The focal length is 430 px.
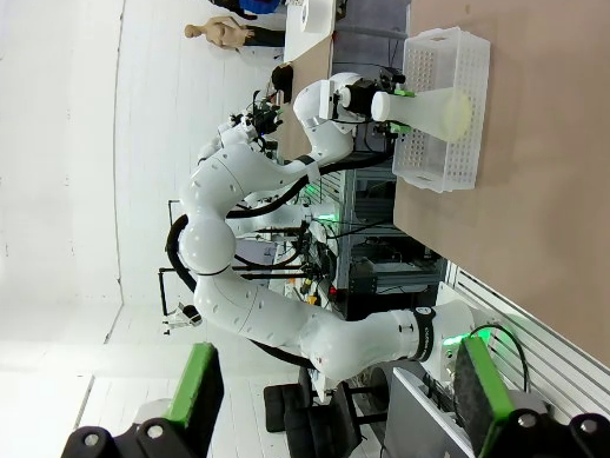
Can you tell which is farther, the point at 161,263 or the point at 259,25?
the point at 161,263

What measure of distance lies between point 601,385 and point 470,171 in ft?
1.430

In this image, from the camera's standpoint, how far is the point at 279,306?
833mm

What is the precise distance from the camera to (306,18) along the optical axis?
5.371 ft

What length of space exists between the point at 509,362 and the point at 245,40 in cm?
427.8

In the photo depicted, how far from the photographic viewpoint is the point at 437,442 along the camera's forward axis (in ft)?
3.060

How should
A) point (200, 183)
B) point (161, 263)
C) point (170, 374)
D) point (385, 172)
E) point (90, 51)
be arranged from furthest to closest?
point (161, 263)
point (90, 51)
point (170, 374)
point (385, 172)
point (200, 183)

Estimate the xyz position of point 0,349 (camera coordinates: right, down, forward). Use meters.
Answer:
(-3.044, 1.178, 3.371)

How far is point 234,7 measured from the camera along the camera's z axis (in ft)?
12.580

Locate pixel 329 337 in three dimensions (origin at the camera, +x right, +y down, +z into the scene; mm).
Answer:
(46, 209, 806)

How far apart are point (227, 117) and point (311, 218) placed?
3.168 m

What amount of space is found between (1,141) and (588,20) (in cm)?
532.7

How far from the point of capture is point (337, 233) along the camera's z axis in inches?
75.08

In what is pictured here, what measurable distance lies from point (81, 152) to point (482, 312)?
4654 mm

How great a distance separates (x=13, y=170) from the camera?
13.474 feet

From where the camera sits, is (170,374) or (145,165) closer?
(170,374)

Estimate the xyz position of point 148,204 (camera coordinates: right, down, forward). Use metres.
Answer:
(-1.807, -0.287, 4.720)

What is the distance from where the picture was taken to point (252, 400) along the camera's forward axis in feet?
11.279

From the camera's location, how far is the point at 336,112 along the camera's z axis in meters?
0.820

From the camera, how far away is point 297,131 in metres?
2.238

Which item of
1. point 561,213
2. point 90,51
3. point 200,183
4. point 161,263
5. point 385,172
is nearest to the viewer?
point 561,213

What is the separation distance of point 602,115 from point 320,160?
0.609 metres

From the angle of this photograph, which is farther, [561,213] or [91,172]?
[91,172]
